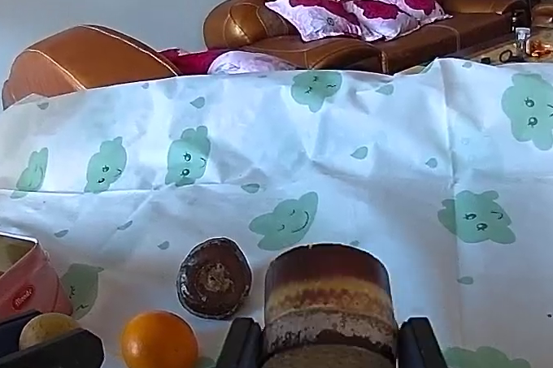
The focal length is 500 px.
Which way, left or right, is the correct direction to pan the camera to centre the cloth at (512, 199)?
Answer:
Right.
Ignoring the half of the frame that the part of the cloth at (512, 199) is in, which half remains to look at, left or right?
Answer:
Left.
